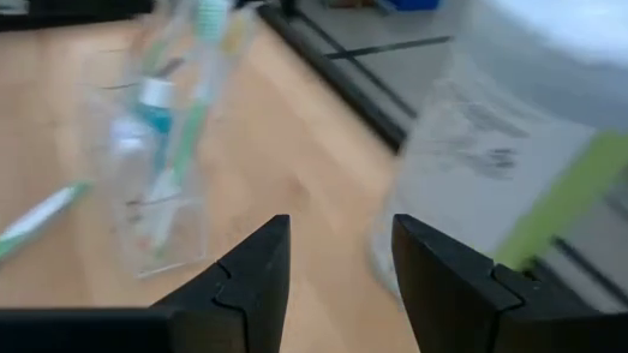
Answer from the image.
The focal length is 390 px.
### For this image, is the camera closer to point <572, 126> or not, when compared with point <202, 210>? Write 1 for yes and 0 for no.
1

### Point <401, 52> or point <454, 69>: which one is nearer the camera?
point <454, 69>

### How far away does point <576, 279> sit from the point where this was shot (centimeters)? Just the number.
143.5

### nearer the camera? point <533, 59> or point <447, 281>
point <447, 281>

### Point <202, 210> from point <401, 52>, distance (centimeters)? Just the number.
233.1

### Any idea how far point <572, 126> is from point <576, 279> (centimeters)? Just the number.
157.9

